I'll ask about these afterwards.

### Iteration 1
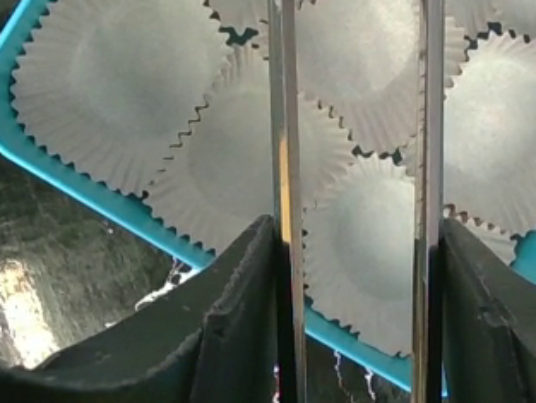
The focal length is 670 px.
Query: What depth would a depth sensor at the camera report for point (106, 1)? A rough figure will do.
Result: 9 inches
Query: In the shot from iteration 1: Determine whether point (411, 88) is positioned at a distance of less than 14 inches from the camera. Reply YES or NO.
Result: YES

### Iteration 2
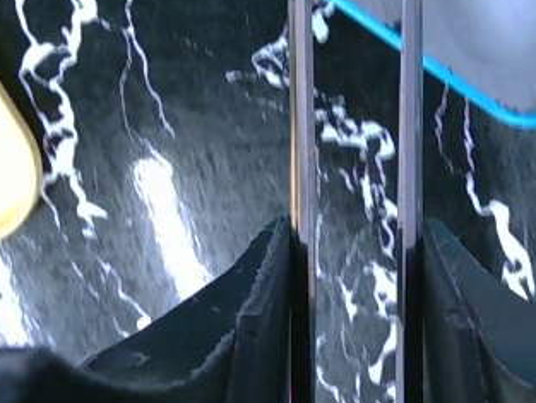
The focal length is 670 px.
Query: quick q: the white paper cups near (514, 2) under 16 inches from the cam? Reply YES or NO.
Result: YES
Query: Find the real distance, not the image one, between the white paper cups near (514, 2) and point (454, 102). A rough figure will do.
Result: 2 inches
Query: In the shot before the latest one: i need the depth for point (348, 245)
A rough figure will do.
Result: 10 inches

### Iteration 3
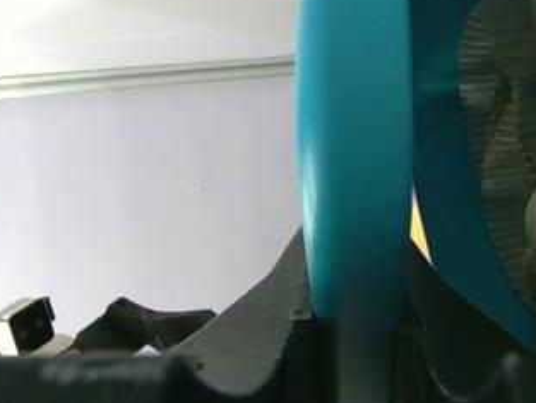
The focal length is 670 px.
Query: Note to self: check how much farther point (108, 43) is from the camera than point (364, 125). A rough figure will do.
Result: 34 inches
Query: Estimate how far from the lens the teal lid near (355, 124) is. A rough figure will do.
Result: 3 inches
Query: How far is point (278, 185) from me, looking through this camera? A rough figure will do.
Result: 45 inches
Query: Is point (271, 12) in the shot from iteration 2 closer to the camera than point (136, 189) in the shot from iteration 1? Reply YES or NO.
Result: NO
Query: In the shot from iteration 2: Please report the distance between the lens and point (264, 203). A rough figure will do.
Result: 12 inches
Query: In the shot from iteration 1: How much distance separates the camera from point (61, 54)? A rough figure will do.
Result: 10 inches
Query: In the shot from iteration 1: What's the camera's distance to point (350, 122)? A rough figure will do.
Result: 9 inches
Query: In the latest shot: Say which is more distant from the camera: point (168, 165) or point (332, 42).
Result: point (168, 165)
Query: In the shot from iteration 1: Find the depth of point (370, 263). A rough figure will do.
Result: 10 inches
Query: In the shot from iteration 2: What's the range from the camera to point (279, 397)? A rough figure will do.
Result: 4 inches
